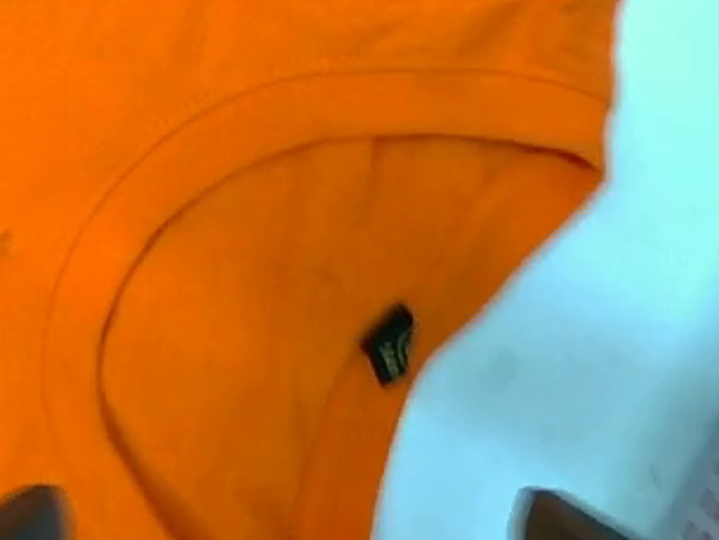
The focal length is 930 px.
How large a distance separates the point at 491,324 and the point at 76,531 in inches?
5.23

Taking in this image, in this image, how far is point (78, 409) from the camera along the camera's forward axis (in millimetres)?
248

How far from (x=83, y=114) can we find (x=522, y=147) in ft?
0.382

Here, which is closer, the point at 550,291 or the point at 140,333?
the point at 140,333

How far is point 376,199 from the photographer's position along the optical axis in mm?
253

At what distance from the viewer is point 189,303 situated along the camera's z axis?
24.9 centimetres

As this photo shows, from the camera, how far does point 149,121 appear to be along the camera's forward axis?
24.2 centimetres

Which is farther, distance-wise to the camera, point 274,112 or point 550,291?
point 550,291

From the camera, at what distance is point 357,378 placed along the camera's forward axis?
0.259 meters

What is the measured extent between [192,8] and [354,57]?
43 mm

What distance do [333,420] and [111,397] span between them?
62 mm

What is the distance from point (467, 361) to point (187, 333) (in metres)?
0.083

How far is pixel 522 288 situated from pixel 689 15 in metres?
0.089

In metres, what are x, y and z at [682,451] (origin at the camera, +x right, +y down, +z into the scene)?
(0.101, 0.057, 0.293)

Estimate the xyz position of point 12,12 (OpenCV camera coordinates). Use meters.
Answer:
(-0.086, -0.064, 0.232)

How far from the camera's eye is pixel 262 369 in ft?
0.821

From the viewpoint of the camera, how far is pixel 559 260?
0.908 ft

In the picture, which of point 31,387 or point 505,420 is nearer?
point 31,387

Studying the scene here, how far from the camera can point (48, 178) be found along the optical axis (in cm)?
23.9

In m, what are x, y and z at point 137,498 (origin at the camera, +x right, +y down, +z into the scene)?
(-0.062, 0.064, 0.251)

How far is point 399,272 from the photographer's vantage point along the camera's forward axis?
259 millimetres
